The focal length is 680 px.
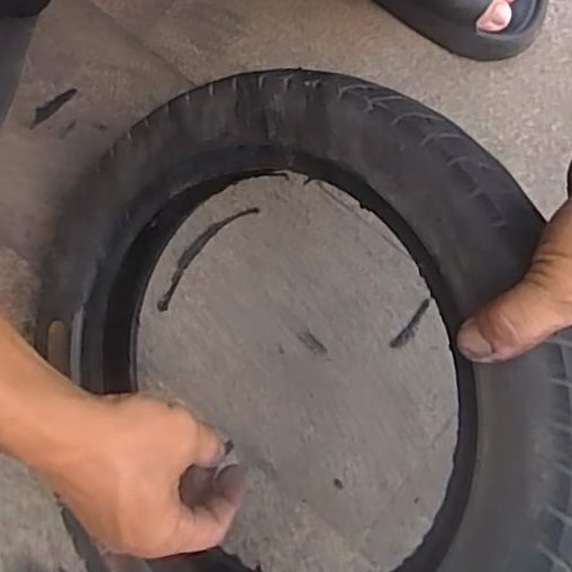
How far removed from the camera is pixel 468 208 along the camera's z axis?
33.4 centimetres

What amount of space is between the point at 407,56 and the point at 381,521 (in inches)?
14.84

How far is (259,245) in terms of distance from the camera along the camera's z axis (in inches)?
22.25

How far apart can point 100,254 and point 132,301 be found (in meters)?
0.050

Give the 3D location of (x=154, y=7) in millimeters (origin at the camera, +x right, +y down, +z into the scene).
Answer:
(-115, -245, 563)

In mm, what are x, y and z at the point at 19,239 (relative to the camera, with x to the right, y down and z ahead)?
(-216, -38, 537)

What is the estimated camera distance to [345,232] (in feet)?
1.879

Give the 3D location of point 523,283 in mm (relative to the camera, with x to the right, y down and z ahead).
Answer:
(101, -3, 308)

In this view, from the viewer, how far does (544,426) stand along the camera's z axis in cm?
32.4

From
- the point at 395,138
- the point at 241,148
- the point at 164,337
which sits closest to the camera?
the point at 395,138

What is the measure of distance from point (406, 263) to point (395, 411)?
4.60 inches

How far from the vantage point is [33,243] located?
1.762 feet

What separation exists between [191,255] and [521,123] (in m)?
0.303

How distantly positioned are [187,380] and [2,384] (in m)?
0.254

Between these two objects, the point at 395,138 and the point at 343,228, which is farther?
the point at 343,228

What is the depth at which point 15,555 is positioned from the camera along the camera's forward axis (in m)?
0.531

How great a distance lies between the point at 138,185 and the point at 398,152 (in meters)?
0.181

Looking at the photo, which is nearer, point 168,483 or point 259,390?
point 168,483

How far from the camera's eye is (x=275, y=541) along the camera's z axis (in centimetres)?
55.4

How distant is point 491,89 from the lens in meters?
0.589

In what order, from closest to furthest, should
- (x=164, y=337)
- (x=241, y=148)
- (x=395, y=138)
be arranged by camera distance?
(x=395, y=138) → (x=241, y=148) → (x=164, y=337)

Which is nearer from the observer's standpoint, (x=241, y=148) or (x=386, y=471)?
(x=241, y=148)

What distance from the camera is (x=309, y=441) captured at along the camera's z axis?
0.561m
